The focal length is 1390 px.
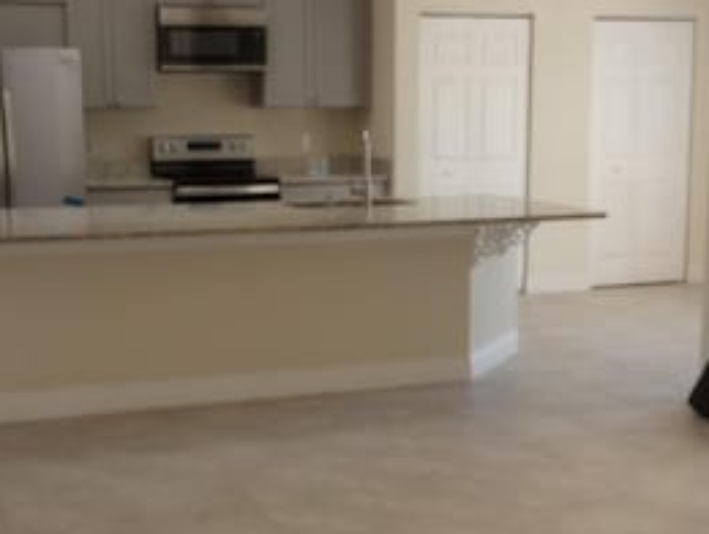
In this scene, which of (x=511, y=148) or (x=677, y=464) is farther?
(x=511, y=148)

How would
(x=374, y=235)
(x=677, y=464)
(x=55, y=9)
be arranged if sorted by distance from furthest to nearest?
1. (x=55, y=9)
2. (x=374, y=235)
3. (x=677, y=464)

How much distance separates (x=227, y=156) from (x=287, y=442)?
3780 millimetres

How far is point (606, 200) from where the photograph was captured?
9.86 meters

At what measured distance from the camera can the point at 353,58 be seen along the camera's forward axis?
9.28 m

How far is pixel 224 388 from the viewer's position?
6.39 m

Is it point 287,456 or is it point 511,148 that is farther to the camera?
point 511,148

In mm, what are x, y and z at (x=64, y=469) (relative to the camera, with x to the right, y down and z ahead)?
(-1114, 781, 5304)

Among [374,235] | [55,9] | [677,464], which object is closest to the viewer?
[677,464]

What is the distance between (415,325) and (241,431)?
1.24 meters

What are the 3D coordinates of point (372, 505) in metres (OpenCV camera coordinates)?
(0.06, 0.85, 4.86)

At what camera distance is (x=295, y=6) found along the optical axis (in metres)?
9.11

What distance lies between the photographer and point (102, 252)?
19.9ft

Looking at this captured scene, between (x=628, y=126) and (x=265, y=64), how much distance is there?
2641 mm

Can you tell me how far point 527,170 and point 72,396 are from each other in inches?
171

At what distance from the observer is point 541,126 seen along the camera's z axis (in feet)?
31.1

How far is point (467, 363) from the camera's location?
687 centimetres

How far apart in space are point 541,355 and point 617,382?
755 mm

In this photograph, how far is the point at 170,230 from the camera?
5873 mm

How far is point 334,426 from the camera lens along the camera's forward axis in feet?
19.6

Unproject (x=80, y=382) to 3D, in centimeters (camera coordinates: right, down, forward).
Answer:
(-121, 52, 615)

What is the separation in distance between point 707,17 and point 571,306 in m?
2.37

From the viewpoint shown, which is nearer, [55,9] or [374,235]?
[374,235]
